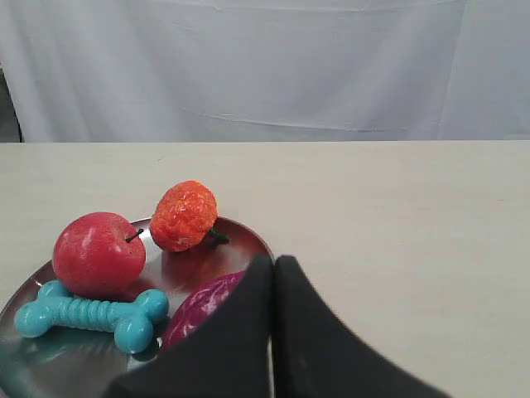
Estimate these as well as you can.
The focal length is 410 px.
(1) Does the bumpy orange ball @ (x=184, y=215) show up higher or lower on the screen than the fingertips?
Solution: higher
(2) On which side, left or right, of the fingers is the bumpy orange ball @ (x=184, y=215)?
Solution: left
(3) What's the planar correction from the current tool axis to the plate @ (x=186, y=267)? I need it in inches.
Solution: 3.2 to the left, 6.5 down
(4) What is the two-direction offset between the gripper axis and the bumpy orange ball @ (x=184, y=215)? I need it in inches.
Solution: 3.2 to the left, 4.3 down
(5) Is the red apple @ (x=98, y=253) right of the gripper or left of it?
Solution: left
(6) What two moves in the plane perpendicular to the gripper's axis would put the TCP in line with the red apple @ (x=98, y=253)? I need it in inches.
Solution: 5.9 to the left, 4.7 down
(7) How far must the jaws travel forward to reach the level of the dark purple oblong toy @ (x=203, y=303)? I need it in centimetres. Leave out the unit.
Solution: 18.5
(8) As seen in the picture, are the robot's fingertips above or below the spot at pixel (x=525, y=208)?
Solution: below
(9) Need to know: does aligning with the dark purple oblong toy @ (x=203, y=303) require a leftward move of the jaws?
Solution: yes
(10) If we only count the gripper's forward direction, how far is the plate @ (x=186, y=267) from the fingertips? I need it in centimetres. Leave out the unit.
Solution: 27.7
